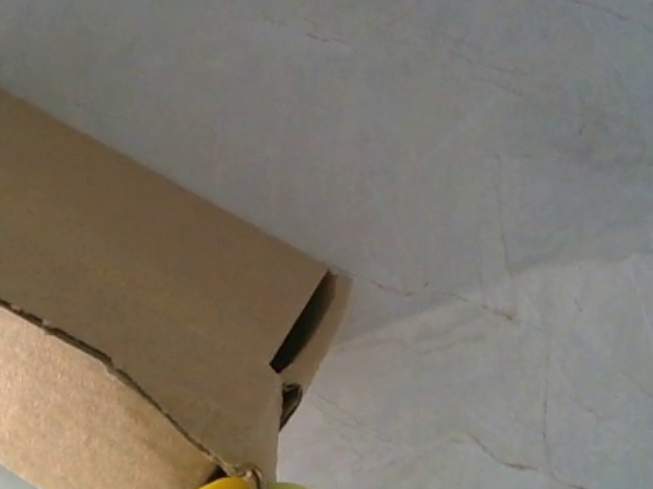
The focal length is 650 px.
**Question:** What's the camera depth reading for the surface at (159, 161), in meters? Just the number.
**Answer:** 0.255

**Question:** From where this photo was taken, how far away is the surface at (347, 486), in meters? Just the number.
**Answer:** 0.243

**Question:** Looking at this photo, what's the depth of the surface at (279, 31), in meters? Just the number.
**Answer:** 0.252

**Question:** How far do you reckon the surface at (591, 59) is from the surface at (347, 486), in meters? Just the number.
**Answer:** 0.178

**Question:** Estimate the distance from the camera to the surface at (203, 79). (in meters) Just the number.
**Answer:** 0.255

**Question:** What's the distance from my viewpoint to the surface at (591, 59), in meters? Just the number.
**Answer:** 0.241

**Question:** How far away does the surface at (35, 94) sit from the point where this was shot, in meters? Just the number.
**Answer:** 0.261

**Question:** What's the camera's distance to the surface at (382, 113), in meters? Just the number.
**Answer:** 0.247

